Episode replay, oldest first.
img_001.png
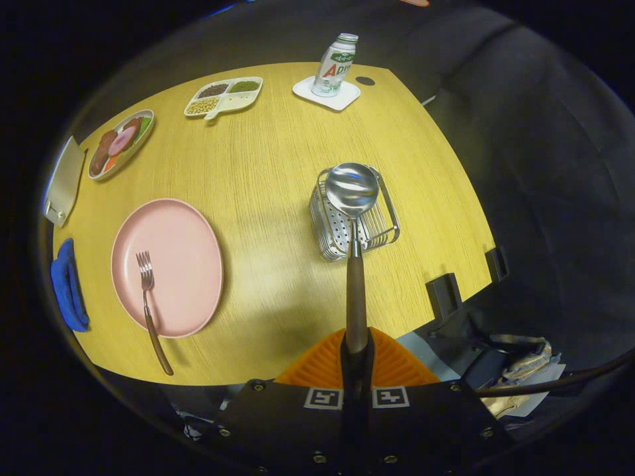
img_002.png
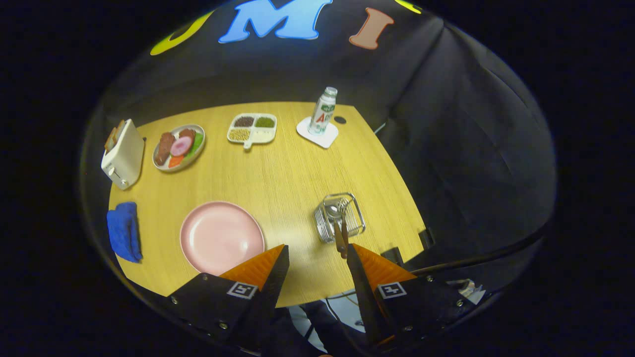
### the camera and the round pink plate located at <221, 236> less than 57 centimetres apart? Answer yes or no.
yes

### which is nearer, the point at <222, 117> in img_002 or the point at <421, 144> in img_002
the point at <222, 117> in img_002

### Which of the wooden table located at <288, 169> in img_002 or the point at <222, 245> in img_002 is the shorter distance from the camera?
the point at <222, 245> in img_002

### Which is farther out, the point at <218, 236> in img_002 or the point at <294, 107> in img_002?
the point at <294, 107> in img_002

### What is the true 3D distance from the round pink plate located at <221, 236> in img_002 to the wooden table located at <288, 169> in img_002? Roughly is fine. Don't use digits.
twenty-seven centimetres

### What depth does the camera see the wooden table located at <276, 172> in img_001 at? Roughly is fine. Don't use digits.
thirty-three centimetres

